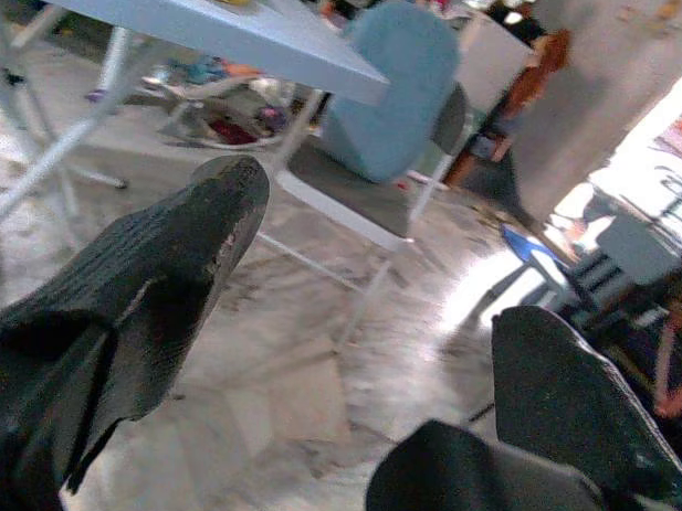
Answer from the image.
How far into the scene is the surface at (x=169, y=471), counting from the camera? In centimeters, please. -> It's roughly 78.2cm from the lens.
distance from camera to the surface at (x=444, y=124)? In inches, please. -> 45.5in.
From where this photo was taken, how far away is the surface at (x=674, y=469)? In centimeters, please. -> About 6.3cm.
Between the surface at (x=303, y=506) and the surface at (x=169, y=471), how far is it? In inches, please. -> Close to 10.0in.
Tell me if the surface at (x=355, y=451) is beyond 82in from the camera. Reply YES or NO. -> NO
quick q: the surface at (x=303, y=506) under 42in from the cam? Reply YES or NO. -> YES
